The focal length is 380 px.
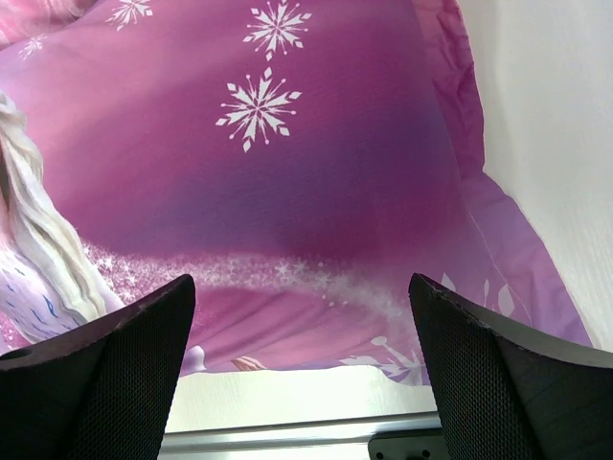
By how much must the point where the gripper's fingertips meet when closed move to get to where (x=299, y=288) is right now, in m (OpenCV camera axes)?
(-0.001, 0.009, 0.045)

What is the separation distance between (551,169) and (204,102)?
0.25 m

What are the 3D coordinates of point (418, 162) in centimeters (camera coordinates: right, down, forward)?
(5.9, -3.5, 19.3)

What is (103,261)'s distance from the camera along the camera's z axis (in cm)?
21.5

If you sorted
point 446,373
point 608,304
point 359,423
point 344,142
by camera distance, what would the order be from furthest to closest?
point 359,423, point 608,304, point 344,142, point 446,373

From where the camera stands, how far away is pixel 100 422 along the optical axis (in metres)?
0.08

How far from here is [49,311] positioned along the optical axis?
0.24 meters

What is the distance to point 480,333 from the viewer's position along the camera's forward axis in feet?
0.29

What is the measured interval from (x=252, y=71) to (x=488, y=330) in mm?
162

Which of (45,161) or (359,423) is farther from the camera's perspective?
(359,423)

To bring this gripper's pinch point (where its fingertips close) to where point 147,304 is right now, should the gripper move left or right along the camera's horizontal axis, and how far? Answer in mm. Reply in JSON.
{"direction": "left", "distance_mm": 45}

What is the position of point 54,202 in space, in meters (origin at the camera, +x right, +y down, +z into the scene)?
(-0.150, -0.017, 0.222)

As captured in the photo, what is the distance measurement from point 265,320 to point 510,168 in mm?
223

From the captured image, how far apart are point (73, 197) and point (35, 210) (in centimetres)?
3.0

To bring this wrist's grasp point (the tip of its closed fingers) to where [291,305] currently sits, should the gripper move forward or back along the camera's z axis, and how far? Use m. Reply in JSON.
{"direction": "forward", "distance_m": 0.050}

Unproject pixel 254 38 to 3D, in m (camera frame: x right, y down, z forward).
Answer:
(-0.026, -0.099, 0.192)

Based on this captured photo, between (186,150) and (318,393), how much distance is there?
0.878 feet

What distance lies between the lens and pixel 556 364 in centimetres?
6.2

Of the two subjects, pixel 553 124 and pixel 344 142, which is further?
pixel 553 124

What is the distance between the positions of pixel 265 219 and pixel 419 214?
79 millimetres

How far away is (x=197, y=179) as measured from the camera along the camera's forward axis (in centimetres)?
19.6

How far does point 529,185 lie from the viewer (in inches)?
11.22

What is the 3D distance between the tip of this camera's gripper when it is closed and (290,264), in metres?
0.04

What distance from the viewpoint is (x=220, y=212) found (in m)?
0.19

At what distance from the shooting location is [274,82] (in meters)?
0.19

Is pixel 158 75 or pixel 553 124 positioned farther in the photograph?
pixel 553 124

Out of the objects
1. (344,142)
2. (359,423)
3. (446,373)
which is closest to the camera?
(446,373)
